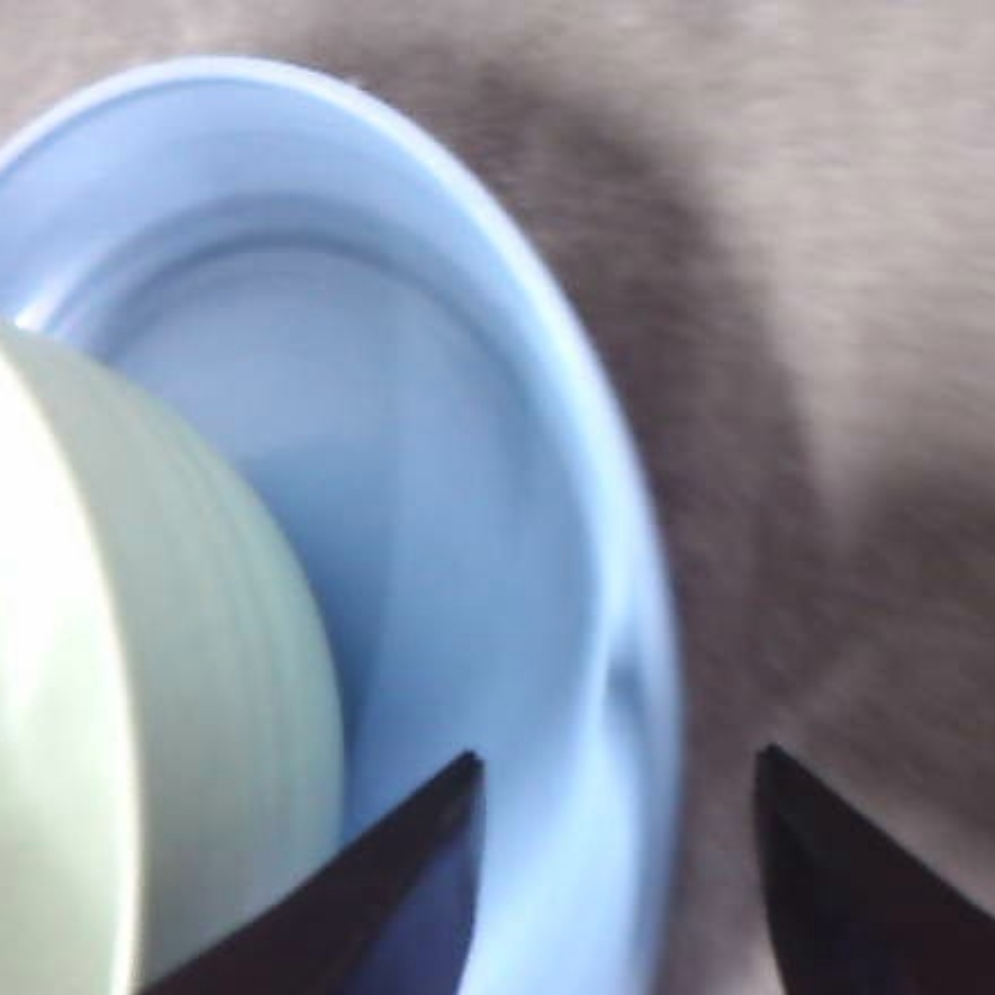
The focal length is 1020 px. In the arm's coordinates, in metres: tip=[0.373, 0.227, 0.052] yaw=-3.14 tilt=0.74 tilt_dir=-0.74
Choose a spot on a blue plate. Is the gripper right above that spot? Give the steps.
Blue plate: at (247, 236)
Spot straight below the gripper: (677, 774)
Gap right in the image ≈ -0.084 m
Gap up in the image ≈ 0.088 m
Image right, in the arm's axes = (cos(yaw), sin(yaw)) = (cos(-3.14), sin(-3.14)) = (-1.000, -0.002)
Image up, in the arm's axes = (-sin(yaw), cos(yaw)) = (0.002, -1.000)
Move = gap right × image right + gap up × image up = -0.084 × (-1.000, -0.002) + 0.088 × (0.002, -1.000) = (0.084, -0.088) m
New position = tip + move = (0.373, 0.227) + (0.084, -0.088) = (0.457, 0.139) m
Distance to move = √(0.084² + (-0.088)²) = 0.122 m
Lined up (within 0.02 m)? 0.122 ≥ 0.02, so no
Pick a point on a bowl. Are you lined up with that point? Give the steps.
Bowl: at (91, 812)
Spot straight below the gripper: (677, 774)
Gap right in the image ≈ -0.105 m
Gap up in the image ≈ -0.013 m
Image right, in the arm's axes = (cos(yaw), sin(yaw)) = (cos(-3.14), sin(-3.14)) = (-1.000, -0.002)
Image up, in the arm's axes = (-sin(yaw), cos(yaw)) = (0.002, -1.000)
Move = gap right × image right + gap up × image up = -0.105 × (-1.000, -0.002) + (-0.013) × (0.002, -1.000) = (0.105, 0.013) m
New position = tip + move = (0.373, 0.227) + (0.105, 0.013) = (0.478, 0.240) m
Distance to move = √(0.105² + 0.013²) = 0.106 m
Lined up (within 0.02 m)? 0.106 ≥ 0.02, so no
